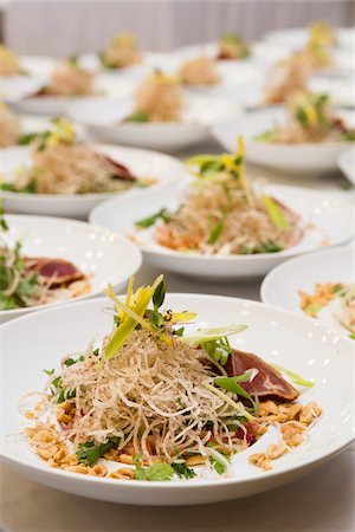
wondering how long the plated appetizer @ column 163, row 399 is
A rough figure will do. I make the plated appetizer @ column 163, row 399 about 200 millimeters.
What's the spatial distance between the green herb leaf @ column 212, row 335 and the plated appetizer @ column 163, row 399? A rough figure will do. Close to 66 millimeters.
